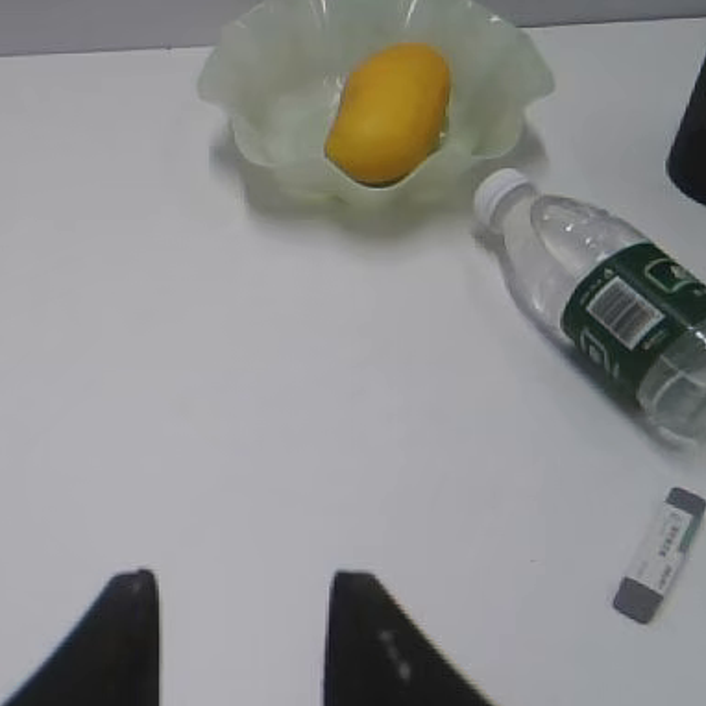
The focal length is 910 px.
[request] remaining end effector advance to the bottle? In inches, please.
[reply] About 11.3 inches
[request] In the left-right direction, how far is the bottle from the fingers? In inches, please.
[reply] Right by 7.6 inches
